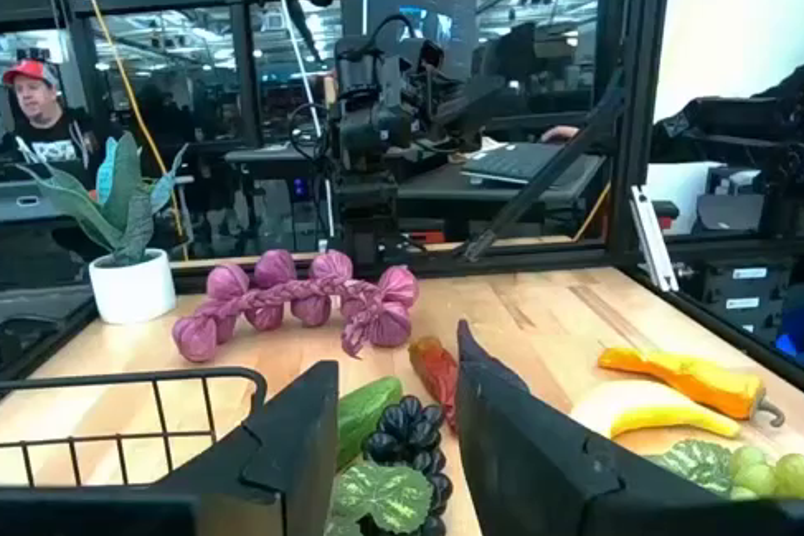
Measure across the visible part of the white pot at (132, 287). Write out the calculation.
True size ≈ 10.5 cm
Edge pixels: (95, 294), (171, 279)
Size in pixels = sqrt((171 - 95)^2 + (294 - 279)^2) = 77 px
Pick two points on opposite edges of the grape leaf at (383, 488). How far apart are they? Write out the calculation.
True size ≈ 3.2 cm
Edge pixels: (376, 522), (389, 467)
Size in pixels = sqrt((389 - 376)^2 + (522 - 467)^2) = 57 px
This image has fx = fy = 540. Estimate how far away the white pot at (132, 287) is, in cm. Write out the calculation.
Depth = focal length * true size / size in pixels = 540 * 10.5 / 77 = 73.6 cm
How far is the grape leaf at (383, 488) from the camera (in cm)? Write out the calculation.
Depth = focal length * true size / size in pixels = 540 * 3.2 / 57 = 30.3 cm
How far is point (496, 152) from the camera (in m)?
1.343
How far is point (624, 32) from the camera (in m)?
0.752
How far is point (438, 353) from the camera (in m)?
0.522
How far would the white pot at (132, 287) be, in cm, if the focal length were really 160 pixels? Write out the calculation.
Depth = focal length * true size / size in pixels = 160 * 10.5 / 77 = 21.8 cm
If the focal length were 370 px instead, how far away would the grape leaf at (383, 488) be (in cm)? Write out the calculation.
Depth = focal length * true size / size in pixels = 370 * 3.2 / 57 = 20.8 cm
